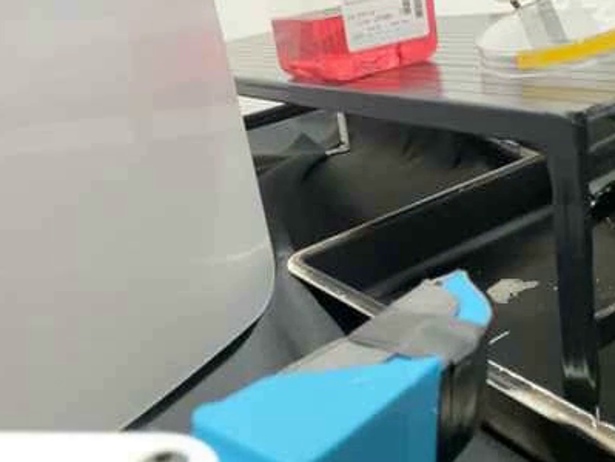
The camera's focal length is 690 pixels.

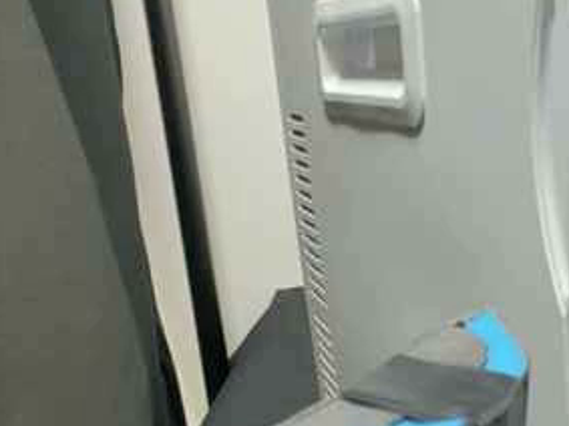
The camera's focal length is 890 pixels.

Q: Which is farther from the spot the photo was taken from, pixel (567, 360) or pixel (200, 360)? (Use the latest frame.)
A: I think pixel (200, 360).
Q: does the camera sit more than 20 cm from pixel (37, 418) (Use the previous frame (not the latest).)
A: Yes.
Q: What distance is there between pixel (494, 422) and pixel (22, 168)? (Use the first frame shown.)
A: Estimated: 22.9 cm.
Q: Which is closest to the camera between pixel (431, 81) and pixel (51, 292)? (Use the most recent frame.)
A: Pixel (431, 81) is in front.
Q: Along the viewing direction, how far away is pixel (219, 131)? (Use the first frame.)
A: The camera is 38.9 cm from pixel (219, 131).
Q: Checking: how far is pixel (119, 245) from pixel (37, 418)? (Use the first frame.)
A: About 8.4 cm, straight-line.
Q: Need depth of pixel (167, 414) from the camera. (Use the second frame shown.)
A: It's roughly 137.5 cm from the lens.
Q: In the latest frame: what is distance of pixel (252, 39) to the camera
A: 129.3 cm.
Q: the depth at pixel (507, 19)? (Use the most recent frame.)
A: The depth is 25.2 cm.
